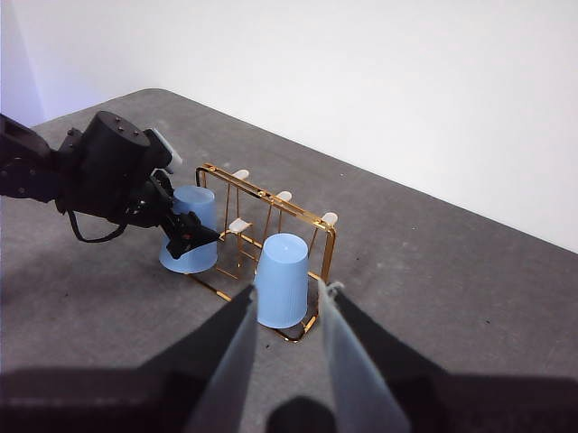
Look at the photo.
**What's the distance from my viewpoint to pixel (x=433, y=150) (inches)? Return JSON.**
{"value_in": 33.3}

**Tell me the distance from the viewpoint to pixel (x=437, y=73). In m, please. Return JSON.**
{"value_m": 0.764}

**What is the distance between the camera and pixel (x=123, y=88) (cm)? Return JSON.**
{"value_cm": 121.6}

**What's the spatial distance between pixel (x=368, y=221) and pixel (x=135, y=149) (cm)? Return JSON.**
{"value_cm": 49.1}

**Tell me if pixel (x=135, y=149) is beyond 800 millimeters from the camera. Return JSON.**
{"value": false}

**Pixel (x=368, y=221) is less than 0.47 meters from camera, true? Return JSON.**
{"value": false}

